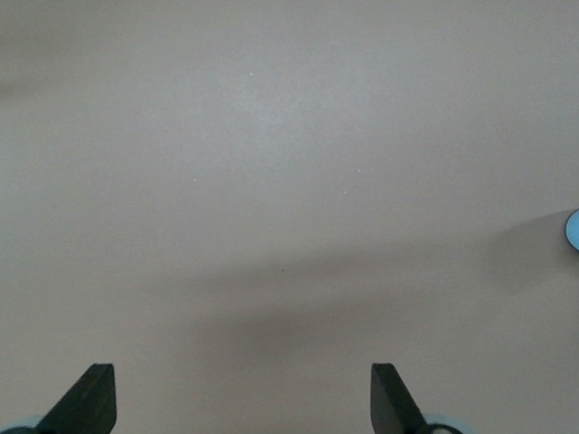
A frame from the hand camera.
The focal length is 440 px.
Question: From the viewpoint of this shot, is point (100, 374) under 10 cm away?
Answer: nope

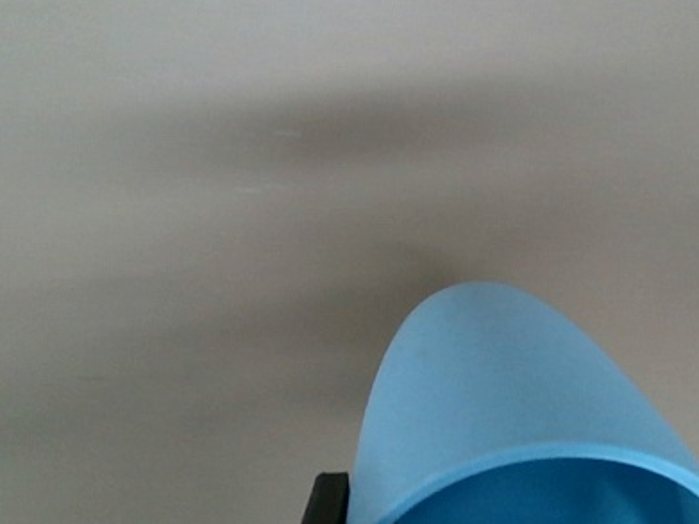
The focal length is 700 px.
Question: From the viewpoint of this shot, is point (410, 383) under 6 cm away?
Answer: nope

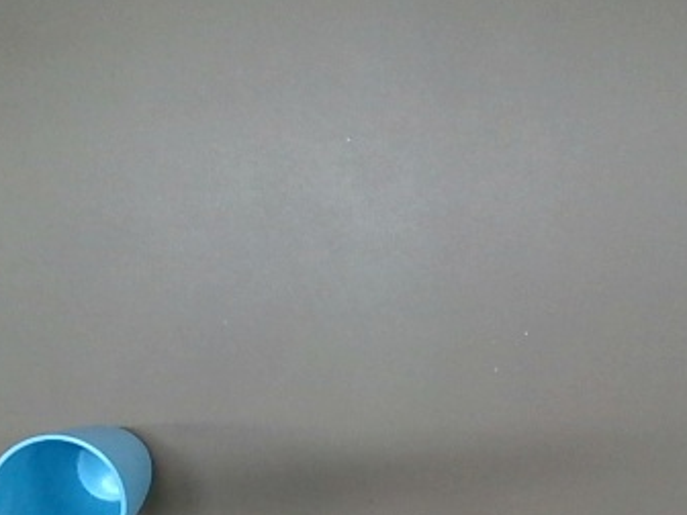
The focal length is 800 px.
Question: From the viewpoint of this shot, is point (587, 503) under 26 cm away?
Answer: nope

